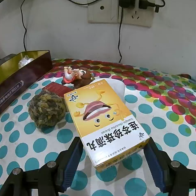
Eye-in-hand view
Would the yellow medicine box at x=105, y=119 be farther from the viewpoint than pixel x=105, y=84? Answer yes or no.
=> no
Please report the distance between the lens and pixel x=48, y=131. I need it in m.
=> It's roughly 0.177 meters from the lens.
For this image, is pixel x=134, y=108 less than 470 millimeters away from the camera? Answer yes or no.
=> yes
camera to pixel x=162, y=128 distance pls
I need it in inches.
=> It's roughly 6.6 inches from the lens.
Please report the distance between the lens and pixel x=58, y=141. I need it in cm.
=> It's 16.3 centimeters away.
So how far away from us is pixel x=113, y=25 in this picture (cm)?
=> 29.4 centimeters.
